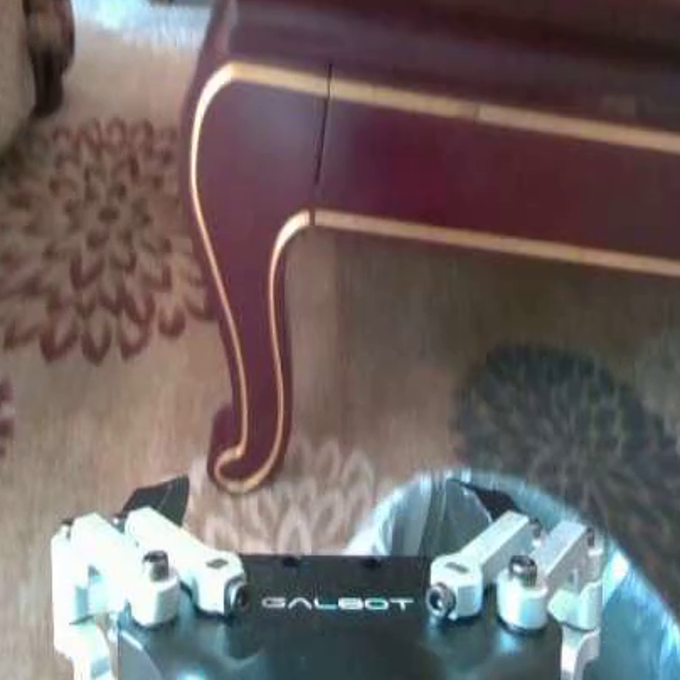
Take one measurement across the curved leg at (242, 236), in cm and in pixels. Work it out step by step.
True span ≈ 41.8 cm
Edge pixels: (216, 481), (260, 81)
Span in the image = √((260 − 216)² + (481 − 81)²) = 402 px
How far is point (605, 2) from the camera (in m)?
0.38
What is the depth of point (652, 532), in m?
0.75
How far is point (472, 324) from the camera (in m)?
0.97
